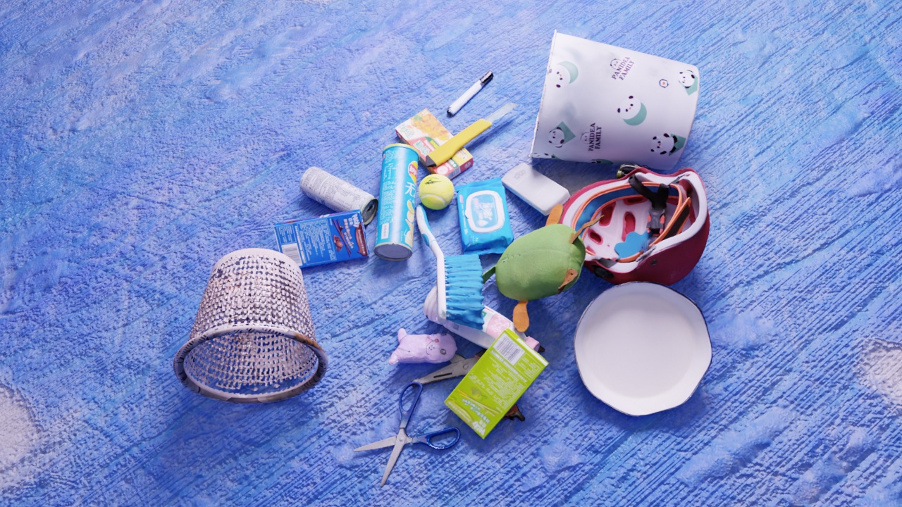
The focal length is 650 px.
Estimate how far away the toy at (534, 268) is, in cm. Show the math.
Edge pixels: (600, 218), (517, 331)
Physical span ≈ 22.3 cm
Span in pixels = √((600 − 517)² + (331 − 218)²) = 140 px
Distance from the camera = focal length × physical span ÷ span in pixels = 650 × 22.3 ÷ 140 = 103.5 cm
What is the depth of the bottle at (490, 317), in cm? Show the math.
Edge pixels: (427, 293), (540, 351)
Physical span ≈ 20.7 cm
Span in pixels = √((540 − 427)² + (351 − 293)²) = 127 px
Distance from the camera = focal length × physical span ÷ span in pixels = 650 × 20.7 ÷ 127 = 105.9 cm
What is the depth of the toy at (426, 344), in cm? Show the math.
Edge pixels: (392, 353), (456, 350)
Physical span ≈ 10.6 cm
Span in pixels = √((456 − 392)² + (353 − 350)²) = 64 px
Distance from the camera = focal length × physical span ÷ span in pixels = 650 × 10.6 ÷ 64 = 107.7 cm
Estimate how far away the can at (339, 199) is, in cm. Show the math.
Edge pixels: (301, 176), (375, 214)
Physical span ≈ 15.5 cm
Span in pixels = √((375 − 301)² + (214 − 176)²) = 83 px
Distance from the camera = focal length × physical span ÷ span in pixels = 650 × 15.5 ÷ 83 = 121.4 cm
